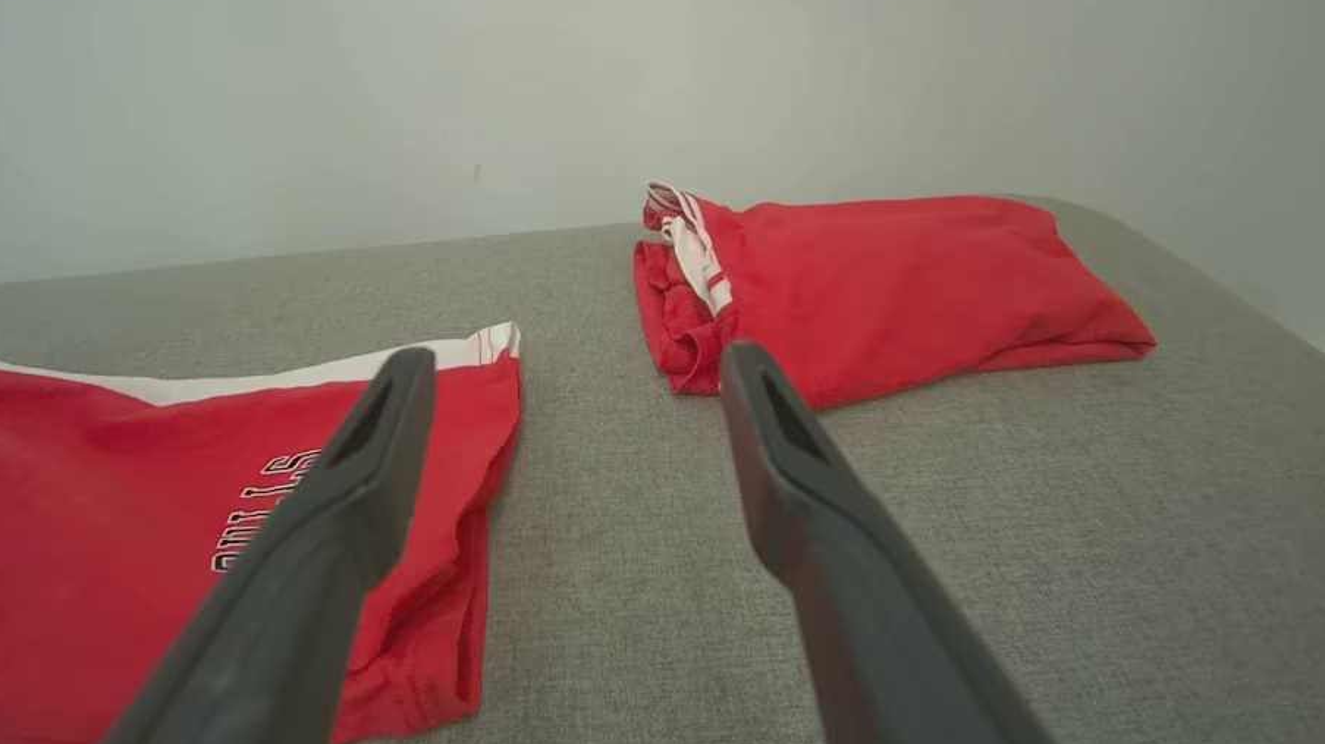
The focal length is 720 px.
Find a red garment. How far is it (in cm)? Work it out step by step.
Position in the image: (892, 295)
Endpoints: (637, 291), (1133, 311)
Span in pixels = sqrt((1133 - 637)^2 + (311 - 291)^2) = 496 px
Actual span ≈ 21.6 cm
Depth = focal length * actual span / span in pixels = 720 * 21.6 / 496 = 31.4 cm
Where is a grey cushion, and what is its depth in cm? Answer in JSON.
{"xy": [1239, 567], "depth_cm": 21.6}
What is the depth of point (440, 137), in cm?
59.0
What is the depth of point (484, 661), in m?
0.212
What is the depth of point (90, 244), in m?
0.633
